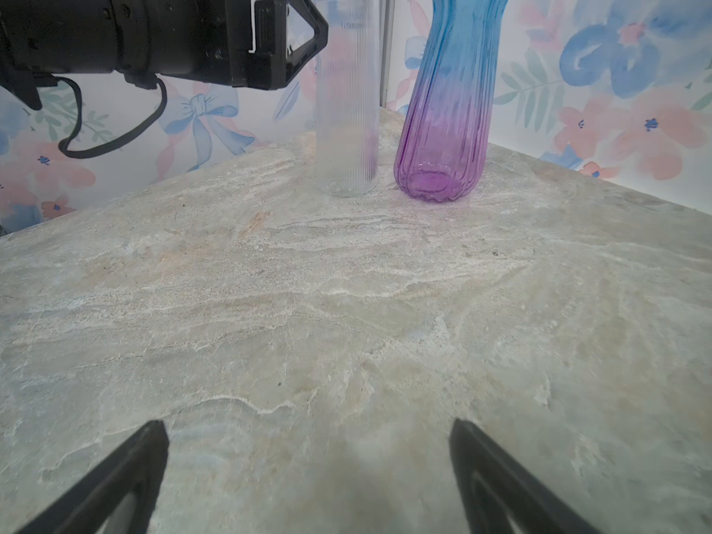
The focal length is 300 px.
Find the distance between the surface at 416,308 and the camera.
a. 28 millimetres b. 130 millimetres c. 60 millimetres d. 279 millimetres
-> d. 279 millimetres
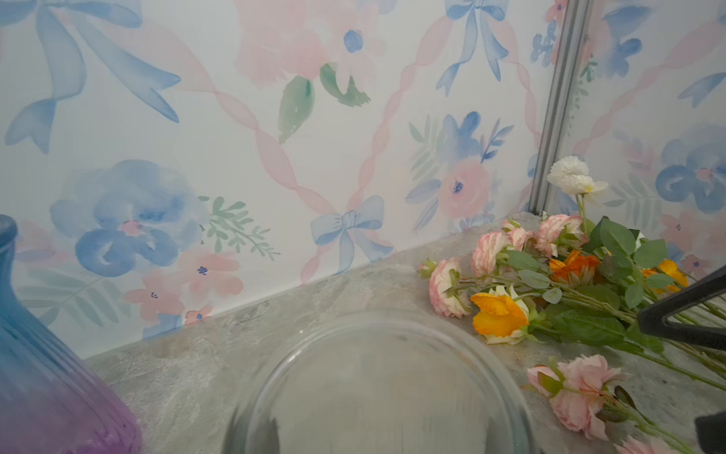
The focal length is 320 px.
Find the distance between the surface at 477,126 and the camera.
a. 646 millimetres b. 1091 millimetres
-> a. 646 millimetres
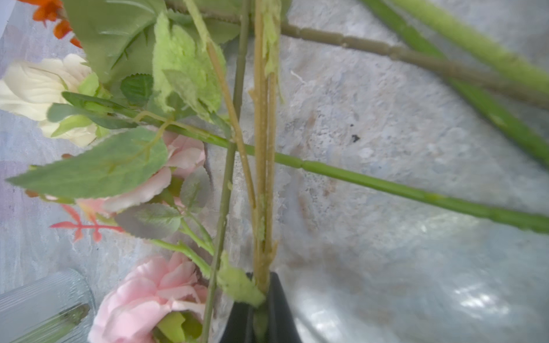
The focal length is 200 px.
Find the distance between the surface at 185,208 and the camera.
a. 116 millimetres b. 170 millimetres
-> a. 116 millimetres
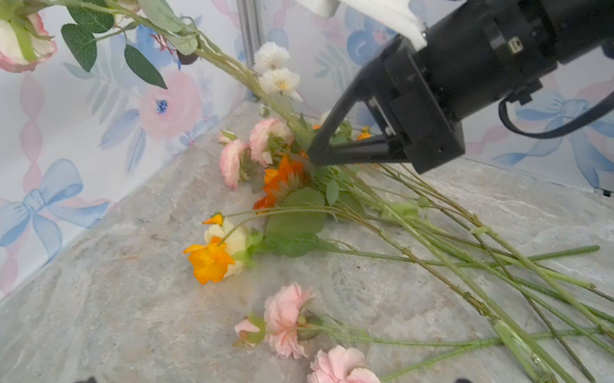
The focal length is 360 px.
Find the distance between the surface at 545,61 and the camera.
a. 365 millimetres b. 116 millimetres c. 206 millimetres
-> c. 206 millimetres
